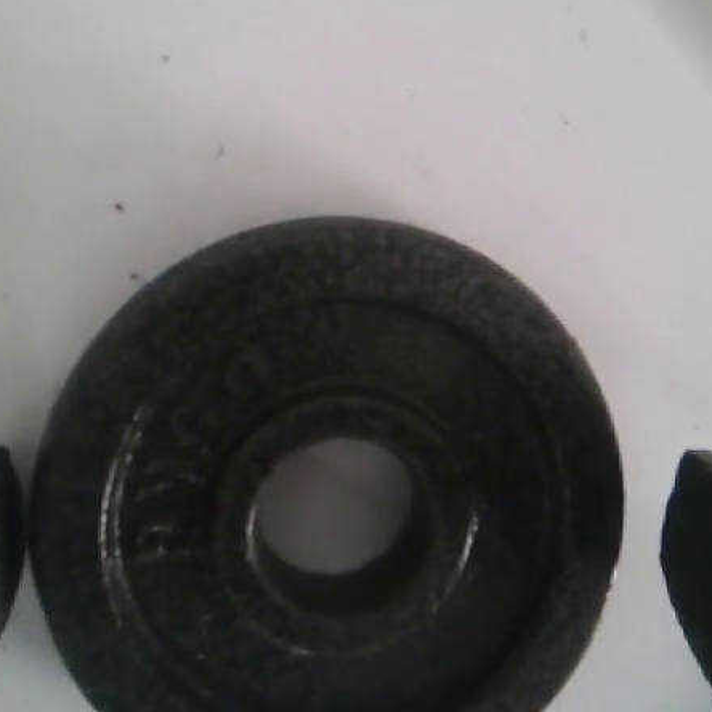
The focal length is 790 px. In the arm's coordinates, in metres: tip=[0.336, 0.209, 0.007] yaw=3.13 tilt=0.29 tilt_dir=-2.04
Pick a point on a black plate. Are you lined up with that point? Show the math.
Black plate: pixel (335, 473)
Where the gripper would land: (331, 472)
Offset right in the image ≈ 0.000 m
Offset up in the image ≈ -0.001 m
Image right, in the arm's axes = (cos(yaw), sin(yaw)) = (cos(3.13), sin(3.13)) = (-1.000, 0.012)
Image up, in the arm's axes = (-sin(yaw), cos(yaw)) = (-0.012, -1.000)
Move = offset right × image right + offset up × image up = 0.000 × (-1.000, 0.012) + (-0.001) × (-0.012, -1.000) = (0.000, 0.001) m
Target = tip + move = (0.336, 0.209) + (0.000, 0.001) = (0.336, 0.210) m
Distance to move = √(0.000² + 0.001²) = 0.001 m
Lined up (within 0.02 m)? 0.001 < 0.02, so yes
